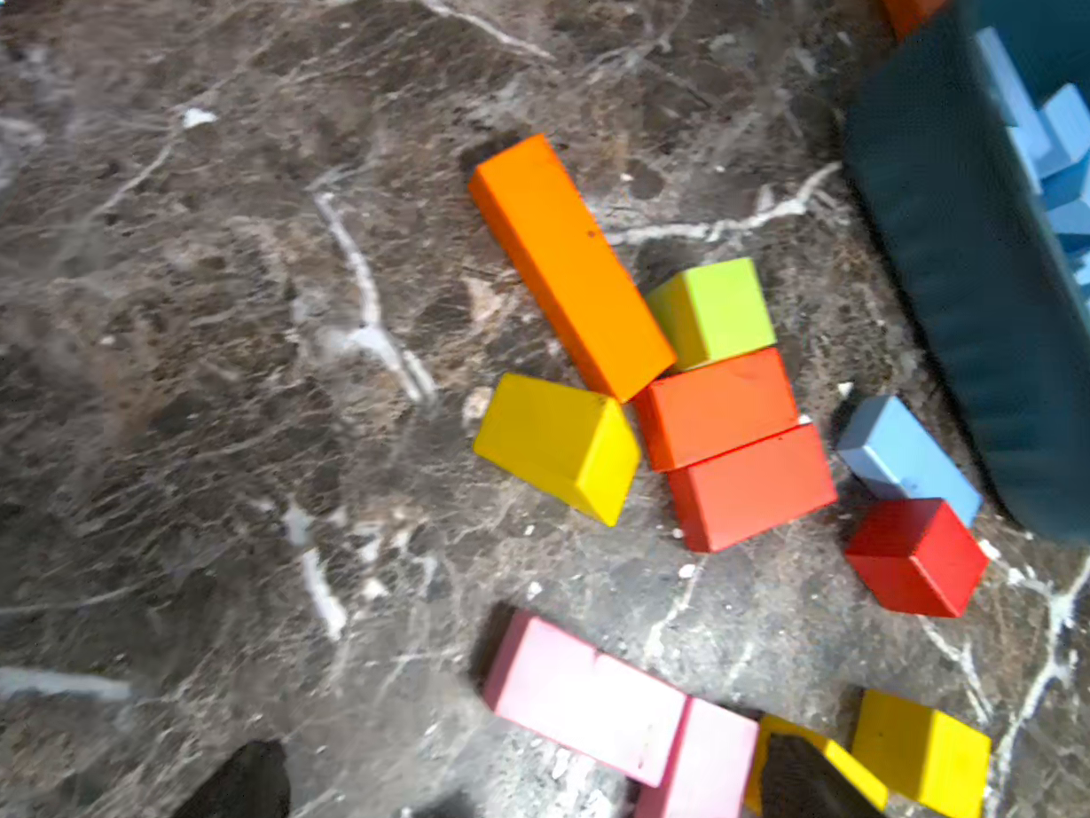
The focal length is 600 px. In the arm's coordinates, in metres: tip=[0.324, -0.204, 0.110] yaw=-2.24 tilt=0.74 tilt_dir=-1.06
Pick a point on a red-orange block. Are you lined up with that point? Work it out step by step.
Red-orange block: pixel (916, 556)
Going straight down, the gripper lands at: (415, 665)
Gap right in the picture ≈ 0.173 m
Gap up in the picture ≈ 0.028 m
Picture right, in the arm's axes = (cos(yaw), sin(yaw)) = (cos(-2.24), sin(-2.24)) = (-0.620, -0.784)
Picture up, in the arm's axes = (-sin(yaw), cos(yaw)) = (0.784, -0.620)
Move = gap right × picture right + gap up × picture up = 0.173 × (-0.620, -0.784) + 0.028 × (0.784, -0.620) = (-0.085, -0.153) m
New position = tip + move = (0.324, -0.204) + (-0.085, -0.153) = (0.239, -0.357) m
Length of the move = √((-0.085)² + (-0.153)²) = 0.175 m
Lined up (within 0.02 m)? 0.175 ≥ 0.02, so no
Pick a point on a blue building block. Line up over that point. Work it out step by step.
Blue building block: pixel (887, 445)
Going straight down, the gripper lands at: (415, 665)
Gap right in the picture ≈ 0.180 m
Gap up in the picture ≈ 0.069 m
Picture right, in the arm's axes = (cos(yaw), sin(yaw)) = (cos(-2.24), sin(-2.24)) = (-0.620, -0.784)
Picture up, in the arm's axes = (-sin(yaw), cos(yaw)) = (0.784, -0.620)
Move = gap right × picture right + gap up × picture up = 0.180 × (-0.620, -0.784) + 0.069 × (0.784, -0.620) = (-0.058, -0.184) m
New position = tip + move = (0.324, -0.204) + (-0.058, -0.184) = (0.266, -0.388) m
Length of the move = √((-0.058)² + (-0.184)²) = 0.193 m
Already lined up (within 0.02 m)? 0.193 ≥ 0.02, so no
